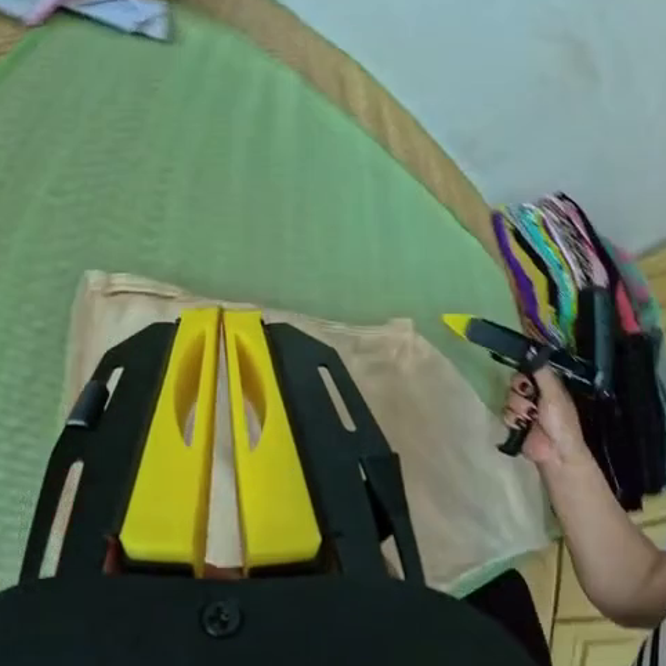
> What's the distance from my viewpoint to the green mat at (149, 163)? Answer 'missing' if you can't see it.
364 millimetres
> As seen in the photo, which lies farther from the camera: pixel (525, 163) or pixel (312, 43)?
pixel (525, 163)
